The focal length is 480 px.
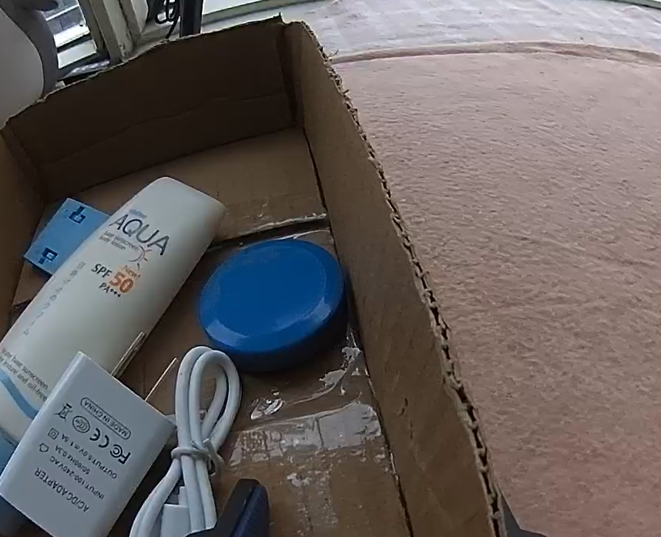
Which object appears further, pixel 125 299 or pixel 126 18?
pixel 126 18

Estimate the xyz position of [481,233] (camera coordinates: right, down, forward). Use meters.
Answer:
(0.059, -0.015, 0.182)

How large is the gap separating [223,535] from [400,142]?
19.5 centimetres

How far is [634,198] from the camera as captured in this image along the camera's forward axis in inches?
7.52

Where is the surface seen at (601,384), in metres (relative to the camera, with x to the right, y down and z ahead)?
(0.088, 0.034, 0.133)

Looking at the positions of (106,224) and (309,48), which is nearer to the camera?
(106,224)

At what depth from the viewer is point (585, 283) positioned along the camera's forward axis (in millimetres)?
161

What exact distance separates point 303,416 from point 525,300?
0.286 feet

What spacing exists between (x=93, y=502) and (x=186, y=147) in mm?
183

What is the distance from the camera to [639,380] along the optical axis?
132 mm

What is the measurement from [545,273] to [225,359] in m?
0.118

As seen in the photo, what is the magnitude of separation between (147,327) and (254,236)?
59mm

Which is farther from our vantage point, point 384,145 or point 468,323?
point 384,145

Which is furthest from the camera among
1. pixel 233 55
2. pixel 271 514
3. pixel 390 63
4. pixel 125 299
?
pixel 390 63

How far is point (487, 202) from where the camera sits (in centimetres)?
19.4

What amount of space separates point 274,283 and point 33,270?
0.133 m

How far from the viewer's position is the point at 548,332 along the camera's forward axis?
14.9 cm

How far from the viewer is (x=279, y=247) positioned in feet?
0.540

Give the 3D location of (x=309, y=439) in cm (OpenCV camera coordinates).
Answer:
(-0.6, 4.8, 12.8)

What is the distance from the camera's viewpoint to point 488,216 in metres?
0.189

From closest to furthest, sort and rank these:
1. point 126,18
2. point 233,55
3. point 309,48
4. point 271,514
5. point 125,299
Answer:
point 271,514, point 125,299, point 309,48, point 233,55, point 126,18

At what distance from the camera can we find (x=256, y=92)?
0.227 meters

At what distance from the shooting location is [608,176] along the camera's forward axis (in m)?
0.203
